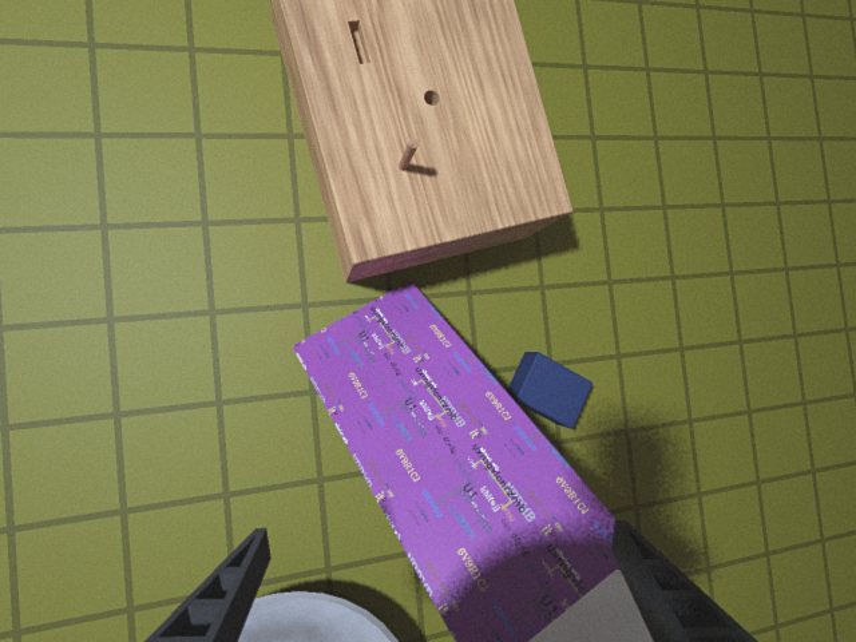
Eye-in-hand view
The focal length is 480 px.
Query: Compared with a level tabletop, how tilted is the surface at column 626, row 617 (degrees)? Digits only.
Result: 24
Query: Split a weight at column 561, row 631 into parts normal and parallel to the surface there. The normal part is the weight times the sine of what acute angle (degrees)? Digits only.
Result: 90
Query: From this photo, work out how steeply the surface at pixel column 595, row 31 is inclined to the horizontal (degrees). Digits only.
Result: 0
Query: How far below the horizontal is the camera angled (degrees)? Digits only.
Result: 76
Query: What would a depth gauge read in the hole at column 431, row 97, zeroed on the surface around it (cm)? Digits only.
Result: 1
